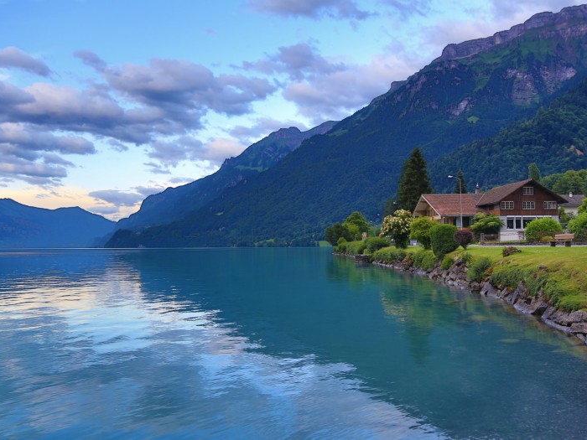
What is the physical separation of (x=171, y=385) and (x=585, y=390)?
1598 centimetres

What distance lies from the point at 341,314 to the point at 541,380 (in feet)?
64.4

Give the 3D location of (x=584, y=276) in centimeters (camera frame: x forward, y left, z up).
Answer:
(3061, -1849, -362)

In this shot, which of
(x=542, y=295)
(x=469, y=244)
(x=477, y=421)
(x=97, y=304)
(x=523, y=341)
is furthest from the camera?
(x=469, y=244)

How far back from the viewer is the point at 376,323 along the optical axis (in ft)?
110

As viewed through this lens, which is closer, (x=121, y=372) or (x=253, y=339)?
(x=121, y=372)

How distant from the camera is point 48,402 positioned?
60.4 ft

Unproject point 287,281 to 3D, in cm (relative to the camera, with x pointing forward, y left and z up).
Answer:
(7077, 91, -890)

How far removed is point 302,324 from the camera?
111 feet

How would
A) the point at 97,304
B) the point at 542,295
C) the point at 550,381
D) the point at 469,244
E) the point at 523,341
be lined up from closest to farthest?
1. the point at 550,381
2. the point at 523,341
3. the point at 542,295
4. the point at 97,304
5. the point at 469,244

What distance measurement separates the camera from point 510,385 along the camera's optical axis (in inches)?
747

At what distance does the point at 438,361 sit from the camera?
22927 mm

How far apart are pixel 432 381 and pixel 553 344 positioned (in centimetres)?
929

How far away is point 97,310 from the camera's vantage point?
41859 millimetres

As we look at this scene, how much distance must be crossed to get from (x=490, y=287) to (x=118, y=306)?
34540 mm

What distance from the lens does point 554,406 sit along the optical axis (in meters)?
16.4

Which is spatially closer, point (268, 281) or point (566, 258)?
point (566, 258)

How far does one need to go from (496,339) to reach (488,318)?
6.76 meters

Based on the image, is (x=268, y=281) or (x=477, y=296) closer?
(x=477, y=296)

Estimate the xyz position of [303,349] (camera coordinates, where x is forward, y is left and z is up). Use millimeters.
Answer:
(26182, -521, -6992)

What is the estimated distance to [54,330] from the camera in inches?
1298

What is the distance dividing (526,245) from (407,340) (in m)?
44.2

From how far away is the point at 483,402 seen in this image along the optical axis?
1715cm
